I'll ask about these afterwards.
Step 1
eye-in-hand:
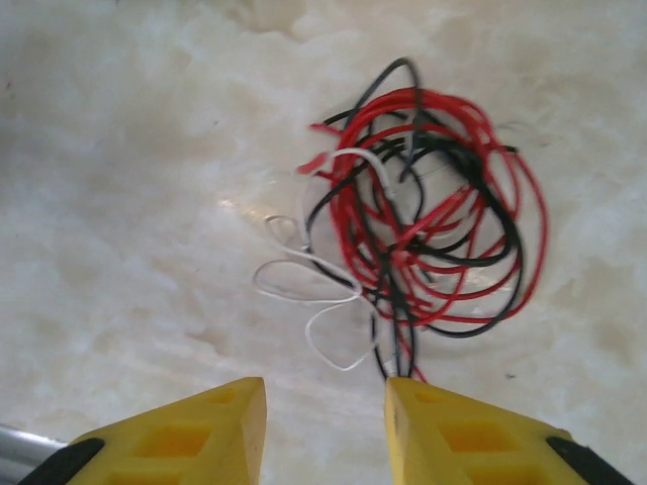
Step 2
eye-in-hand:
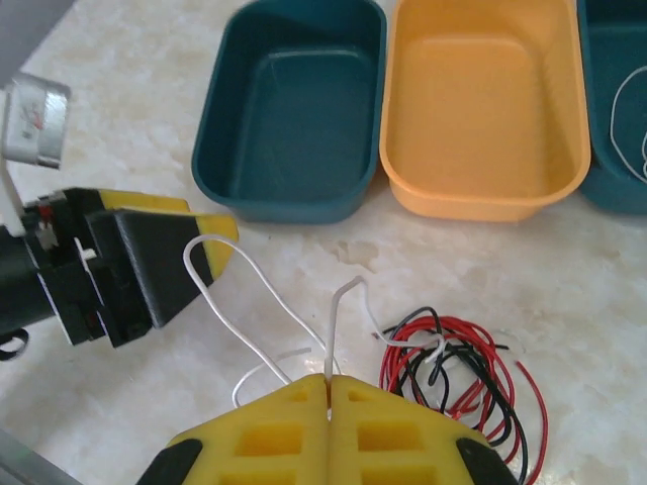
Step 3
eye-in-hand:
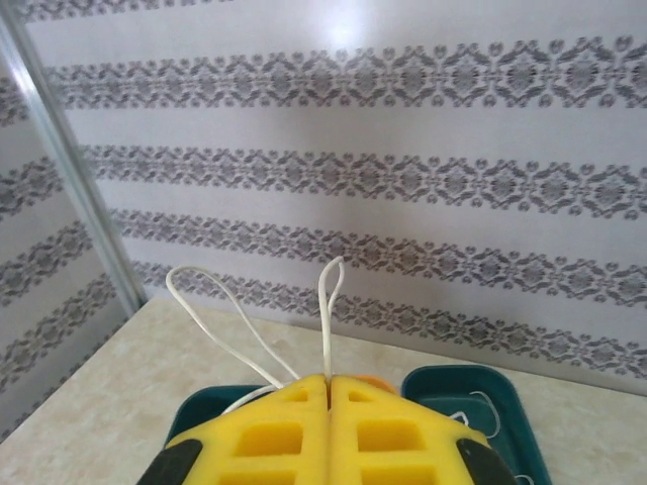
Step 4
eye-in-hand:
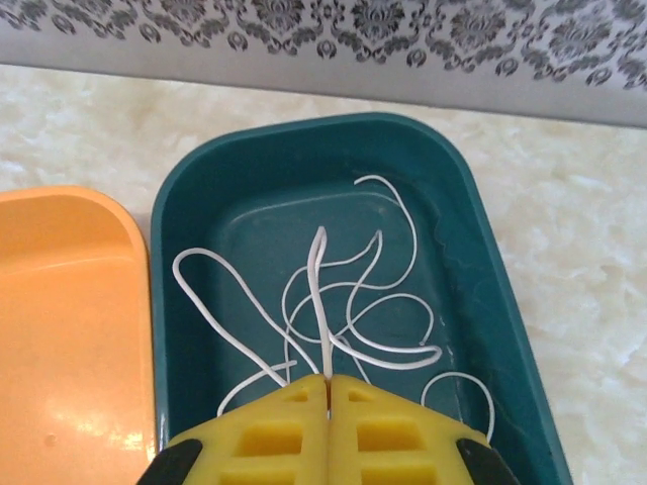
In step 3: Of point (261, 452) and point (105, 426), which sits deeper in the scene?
point (105, 426)
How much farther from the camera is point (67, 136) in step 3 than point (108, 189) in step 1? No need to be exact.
50 cm
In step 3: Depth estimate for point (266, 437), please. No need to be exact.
7 cm
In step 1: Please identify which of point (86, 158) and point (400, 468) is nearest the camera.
point (400, 468)
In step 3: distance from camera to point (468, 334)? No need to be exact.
67 cm
